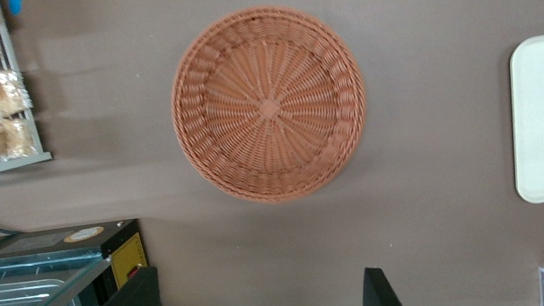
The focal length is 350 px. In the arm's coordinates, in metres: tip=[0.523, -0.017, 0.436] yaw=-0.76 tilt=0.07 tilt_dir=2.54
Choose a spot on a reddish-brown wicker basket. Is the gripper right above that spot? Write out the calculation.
Reddish-brown wicker basket: pixel (267, 98)
Going straight down, the gripper lands at: (299, 148)
Offset right in the picture ~ -0.050 m
Offset up in the picture ~ 0.082 m
Picture right, in the arm's axes = (cos(yaw), sin(yaw)) = (cos(-0.76), sin(-0.76)) = (0.725, -0.689)
Picture up, in the arm's axes = (-sin(yaw), cos(yaw)) = (0.689, 0.725)
Move = offset right * picture right + offset up * picture up = -0.050 * (0.725, -0.689) + 0.082 * (0.689, 0.725) = (0.020, 0.094) m
Goal = tip + move = (0.523, -0.017) + (0.020, 0.094) = (0.543, 0.077) m
Length of the move = sqrt(0.020**2 + 0.094**2) = 0.096 m
Lined up (within 0.02 m)? 0.096 >= 0.02, so no
